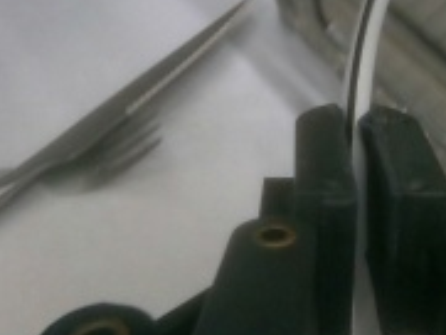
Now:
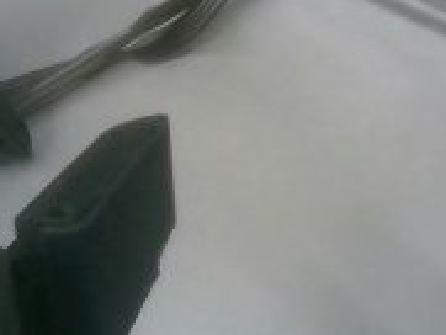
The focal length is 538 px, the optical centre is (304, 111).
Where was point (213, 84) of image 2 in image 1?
[130, 243]
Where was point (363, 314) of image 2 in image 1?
out of view
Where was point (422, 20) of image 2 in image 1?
hidden
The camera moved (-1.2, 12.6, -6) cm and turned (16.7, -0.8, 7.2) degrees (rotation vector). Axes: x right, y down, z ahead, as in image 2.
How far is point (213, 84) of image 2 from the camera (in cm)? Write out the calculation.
Match in image 1: (130, 243)
Lens distortion: small
With the camera's turn undone = (130, 243) rotated by (-16.7, 0.8, -7.2) degrees = (147, 451)
Disparity in y = 451 - 84 = 367 px
Pixels from centre = 451 - 111 = 340 px
Depth = (focal length * move down - pixels from centre * move ahead) / disparity = (538 * 12.6 - 340 * (-6)) / 367 = (6778.8 - (-2040)) / 367 = 8818.8 / 367 = 24.0 cm
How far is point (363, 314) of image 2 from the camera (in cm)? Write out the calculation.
Match in image 1: out of view, so can't triangulate
Depth: about 16.8 cm
